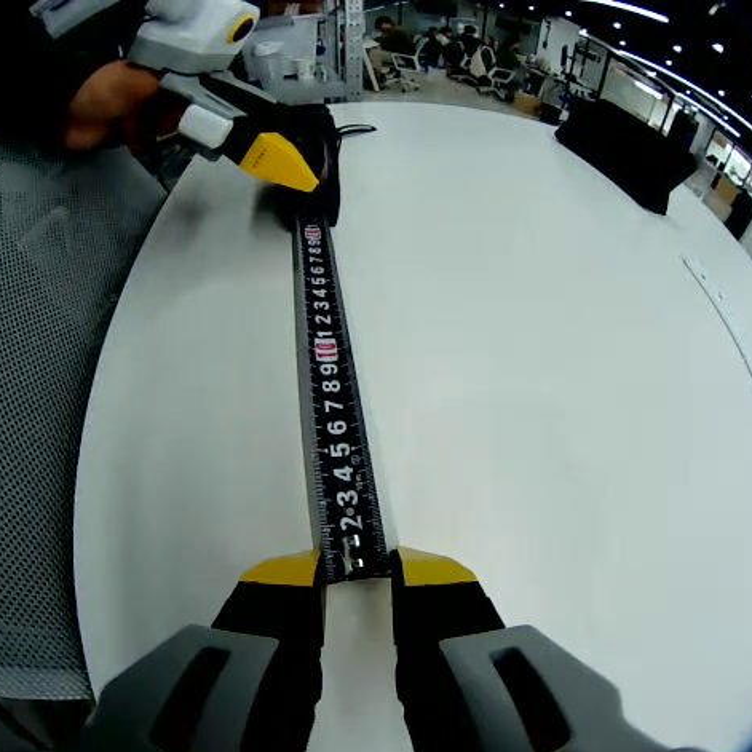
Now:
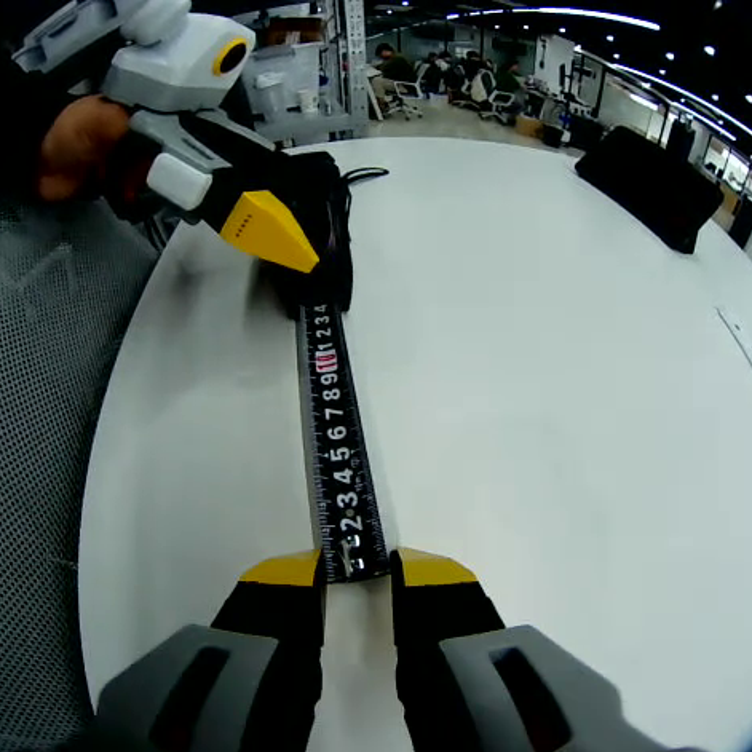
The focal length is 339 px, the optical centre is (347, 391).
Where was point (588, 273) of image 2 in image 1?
[550, 212]
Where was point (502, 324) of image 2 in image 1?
[464, 239]
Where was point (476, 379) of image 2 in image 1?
[439, 273]
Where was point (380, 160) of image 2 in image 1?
[370, 119]
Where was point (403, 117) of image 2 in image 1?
[399, 88]
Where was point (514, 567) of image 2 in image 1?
[475, 412]
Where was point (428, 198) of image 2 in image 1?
[410, 150]
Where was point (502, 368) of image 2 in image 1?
[462, 267]
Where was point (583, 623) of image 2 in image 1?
[547, 476]
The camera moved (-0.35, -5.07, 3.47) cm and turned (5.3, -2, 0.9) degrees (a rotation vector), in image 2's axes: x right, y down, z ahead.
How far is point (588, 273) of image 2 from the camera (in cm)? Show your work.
Match in image 1: (550, 212)
Lens distortion: too large to triangulate
Depth by eye ≈ 21.8 cm
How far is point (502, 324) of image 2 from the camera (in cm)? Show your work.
Match in image 1: (464, 239)
Lens distortion: too large to triangulate
Depth by eye ≈ 18.8 cm
